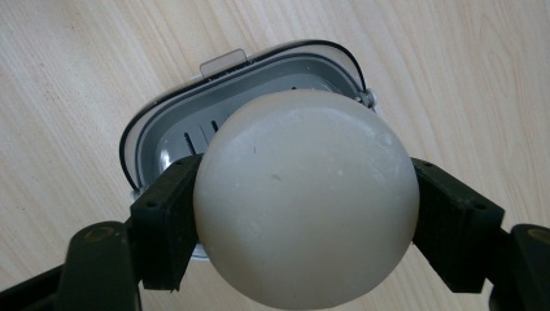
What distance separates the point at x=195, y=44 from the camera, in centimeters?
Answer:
17.5
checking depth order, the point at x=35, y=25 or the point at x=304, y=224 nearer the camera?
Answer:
point at x=304, y=224
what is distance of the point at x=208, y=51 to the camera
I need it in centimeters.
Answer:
17.6
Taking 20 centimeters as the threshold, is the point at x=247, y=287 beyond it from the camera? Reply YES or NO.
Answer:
NO
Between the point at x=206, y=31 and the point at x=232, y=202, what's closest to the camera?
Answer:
point at x=232, y=202
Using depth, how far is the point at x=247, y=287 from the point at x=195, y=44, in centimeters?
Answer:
14.8
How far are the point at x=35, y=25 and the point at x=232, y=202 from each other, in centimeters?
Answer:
17.6
